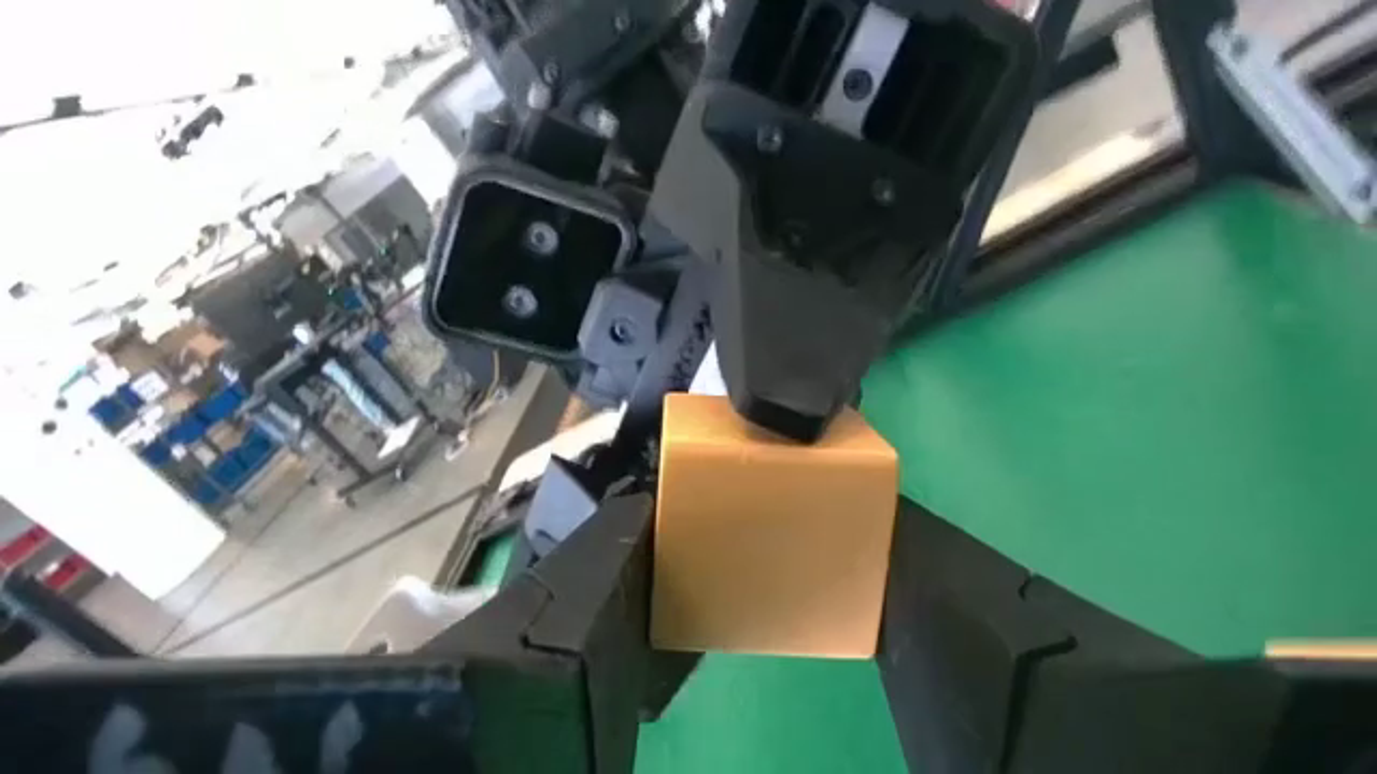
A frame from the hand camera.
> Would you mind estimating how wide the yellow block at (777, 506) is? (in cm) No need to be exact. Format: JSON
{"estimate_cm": 3}
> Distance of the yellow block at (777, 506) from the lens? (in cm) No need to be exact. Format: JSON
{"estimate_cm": 9}
